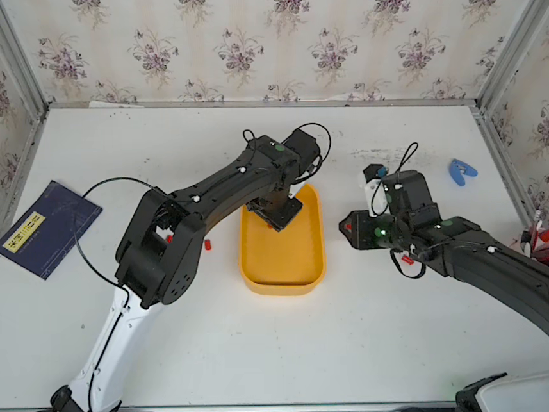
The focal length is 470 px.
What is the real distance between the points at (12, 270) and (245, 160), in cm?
56.9
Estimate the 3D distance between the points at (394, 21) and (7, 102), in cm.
94.5
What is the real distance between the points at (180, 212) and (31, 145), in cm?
77.3
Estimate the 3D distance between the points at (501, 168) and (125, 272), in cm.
94.1
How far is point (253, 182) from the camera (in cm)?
67.0
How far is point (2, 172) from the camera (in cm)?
109.2
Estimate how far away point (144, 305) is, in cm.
59.4
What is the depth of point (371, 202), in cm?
78.4
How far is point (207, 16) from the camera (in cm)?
108.7
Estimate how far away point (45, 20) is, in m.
1.072
